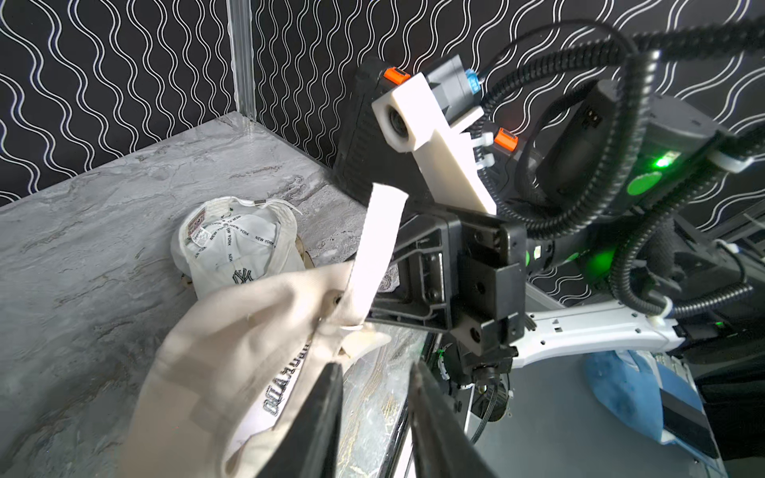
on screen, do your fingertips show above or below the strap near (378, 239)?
below
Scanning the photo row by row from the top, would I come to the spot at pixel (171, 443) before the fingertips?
no
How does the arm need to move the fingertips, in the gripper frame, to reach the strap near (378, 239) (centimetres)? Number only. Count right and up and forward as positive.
[0.1, 2.8, 4.4]
